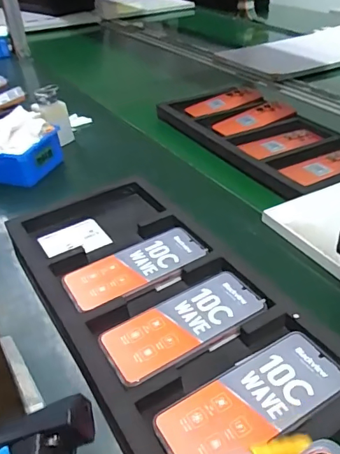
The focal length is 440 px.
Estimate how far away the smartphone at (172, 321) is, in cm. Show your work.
Opposite edges: (111, 363), (249, 288)
True size across the view ≈ 16.8 cm
Apparent size = √((249 − 111)² + (363 − 288)²) = 157 px
Distance = focal length × true size ÷ apparent size = 440 × 16.8 ÷ 157 = 47.1 cm
